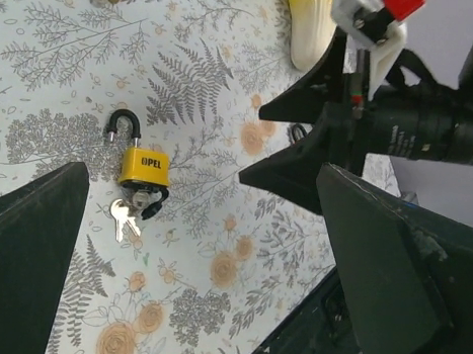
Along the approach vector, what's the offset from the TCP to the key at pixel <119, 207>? 10.5 cm
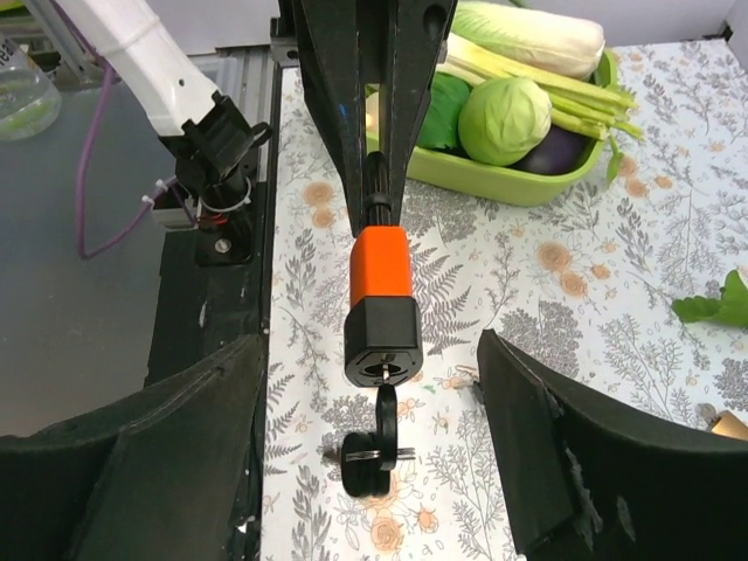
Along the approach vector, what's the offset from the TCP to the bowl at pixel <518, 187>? 34.2 cm
